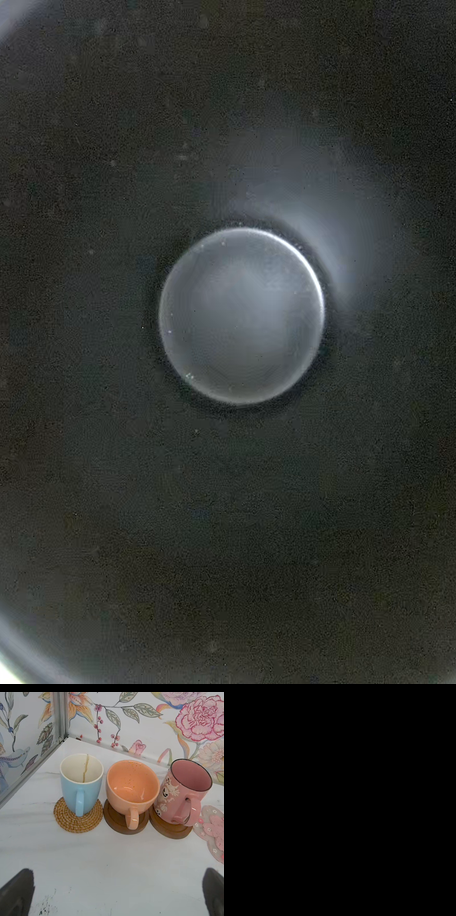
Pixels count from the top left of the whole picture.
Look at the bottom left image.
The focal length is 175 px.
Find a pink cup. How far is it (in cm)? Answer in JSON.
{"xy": [184, 787], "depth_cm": 32.7}
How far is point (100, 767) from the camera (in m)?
0.351
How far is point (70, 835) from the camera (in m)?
0.353
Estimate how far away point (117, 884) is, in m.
0.305
